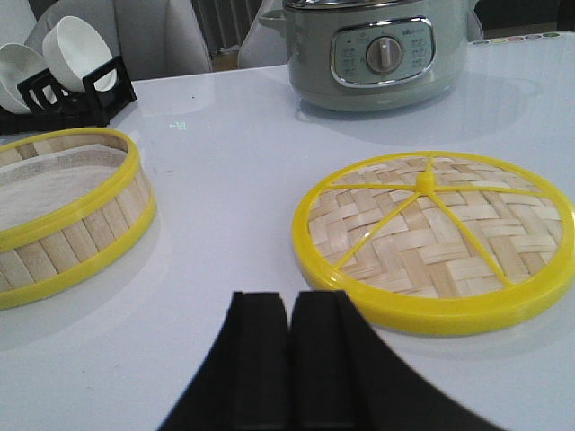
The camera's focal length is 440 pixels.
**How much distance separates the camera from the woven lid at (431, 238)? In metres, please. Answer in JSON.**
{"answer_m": 0.32}

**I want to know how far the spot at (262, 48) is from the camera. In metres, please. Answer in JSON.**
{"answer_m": 0.90}

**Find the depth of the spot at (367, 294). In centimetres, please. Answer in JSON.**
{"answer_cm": 30}

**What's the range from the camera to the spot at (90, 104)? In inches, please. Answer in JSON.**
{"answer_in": 27}

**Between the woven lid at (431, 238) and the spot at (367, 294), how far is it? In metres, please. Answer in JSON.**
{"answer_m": 0.06}

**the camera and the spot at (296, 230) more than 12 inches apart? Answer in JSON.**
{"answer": true}

